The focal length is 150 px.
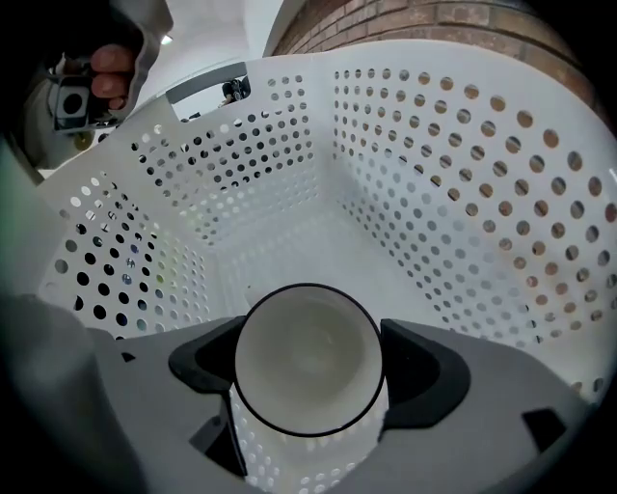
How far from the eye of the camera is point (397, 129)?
0.083 meters

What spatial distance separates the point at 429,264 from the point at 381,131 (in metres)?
0.127

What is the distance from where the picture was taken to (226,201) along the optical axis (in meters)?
0.164

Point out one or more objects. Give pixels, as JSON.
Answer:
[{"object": "white round cup", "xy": [308, 362]}, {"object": "basket", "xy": [439, 174]}]

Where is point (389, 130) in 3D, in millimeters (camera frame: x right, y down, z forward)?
(65, -95, 90)

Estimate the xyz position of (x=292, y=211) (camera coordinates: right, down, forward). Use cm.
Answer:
(-2.4, -5.5, 21.7)

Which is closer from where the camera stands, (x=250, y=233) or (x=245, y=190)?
(x=245, y=190)

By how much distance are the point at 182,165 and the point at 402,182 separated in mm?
210

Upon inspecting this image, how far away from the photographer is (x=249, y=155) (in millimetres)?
138

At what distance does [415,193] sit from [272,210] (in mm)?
177

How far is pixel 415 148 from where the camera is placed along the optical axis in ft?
0.263

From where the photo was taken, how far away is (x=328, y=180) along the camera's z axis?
204 mm

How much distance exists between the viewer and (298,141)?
0.486ft

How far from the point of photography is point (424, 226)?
105 mm

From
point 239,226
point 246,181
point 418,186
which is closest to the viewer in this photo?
point 418,186

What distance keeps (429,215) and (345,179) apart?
0.116 m

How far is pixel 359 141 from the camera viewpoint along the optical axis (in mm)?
125

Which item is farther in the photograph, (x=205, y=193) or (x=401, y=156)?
(x=205, y=193)
